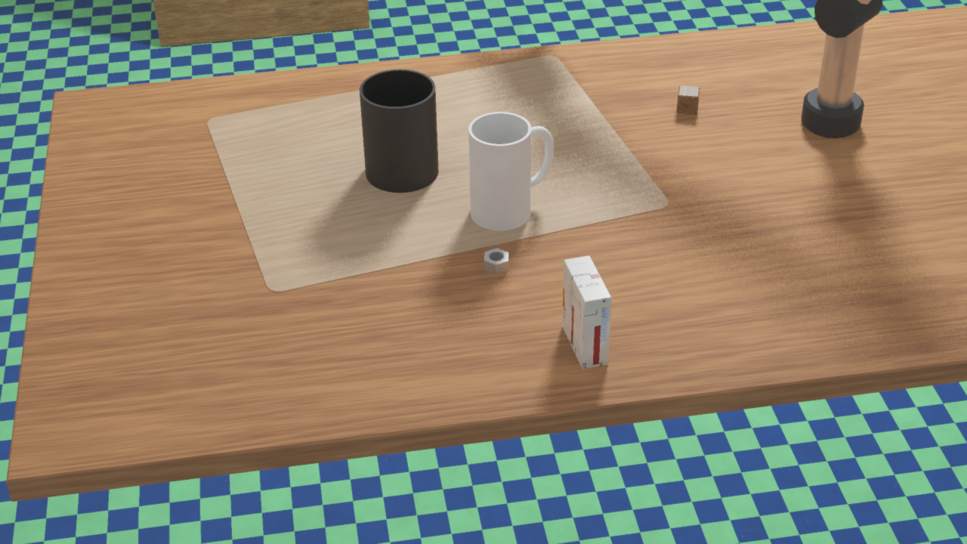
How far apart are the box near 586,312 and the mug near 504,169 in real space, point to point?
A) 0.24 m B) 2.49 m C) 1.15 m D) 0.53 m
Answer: A)
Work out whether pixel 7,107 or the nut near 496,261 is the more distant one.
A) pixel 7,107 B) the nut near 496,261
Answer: A)
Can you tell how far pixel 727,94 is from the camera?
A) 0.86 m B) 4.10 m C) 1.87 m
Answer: C)
